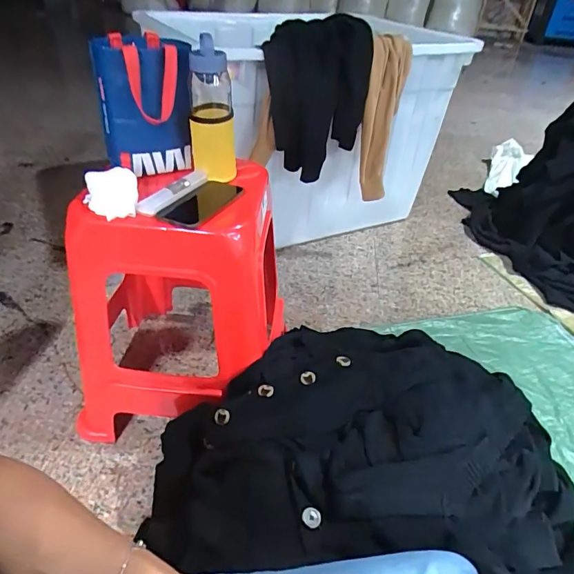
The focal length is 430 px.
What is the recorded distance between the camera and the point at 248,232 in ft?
2.319

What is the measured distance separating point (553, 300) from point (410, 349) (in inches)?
27.57

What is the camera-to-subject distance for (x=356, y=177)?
124.3 centimetres

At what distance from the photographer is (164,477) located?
73.6 cm

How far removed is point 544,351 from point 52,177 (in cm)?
179.7

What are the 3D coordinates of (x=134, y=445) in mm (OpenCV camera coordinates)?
(-312, 323, 883)

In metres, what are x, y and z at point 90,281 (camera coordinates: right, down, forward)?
(-0.324, -0.009, 0.710)

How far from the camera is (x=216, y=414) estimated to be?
2.393 feet

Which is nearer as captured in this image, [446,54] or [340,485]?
[340,485]

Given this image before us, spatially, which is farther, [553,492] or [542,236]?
[542,236]

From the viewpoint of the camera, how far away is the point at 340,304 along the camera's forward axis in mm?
1261

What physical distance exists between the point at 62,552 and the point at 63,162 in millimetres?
1734

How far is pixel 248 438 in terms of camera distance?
2.294 ft

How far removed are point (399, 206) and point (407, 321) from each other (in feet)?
1.442

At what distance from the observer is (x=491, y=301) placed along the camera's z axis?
1.288 m

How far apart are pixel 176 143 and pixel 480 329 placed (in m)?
0.924

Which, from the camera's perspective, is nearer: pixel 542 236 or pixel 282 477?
pixel 282 477

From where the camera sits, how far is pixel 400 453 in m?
0.663

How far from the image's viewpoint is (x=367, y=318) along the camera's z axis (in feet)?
4.073

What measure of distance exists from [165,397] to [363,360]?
37.9cm

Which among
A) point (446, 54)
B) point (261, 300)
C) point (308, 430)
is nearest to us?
point (308, 430)

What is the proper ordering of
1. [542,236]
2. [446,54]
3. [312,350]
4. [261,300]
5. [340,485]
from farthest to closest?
[542,236]
[446,54]
[312,350]
[261,300]
[340,485]

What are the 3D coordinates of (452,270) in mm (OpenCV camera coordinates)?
(540, -53, 1412)
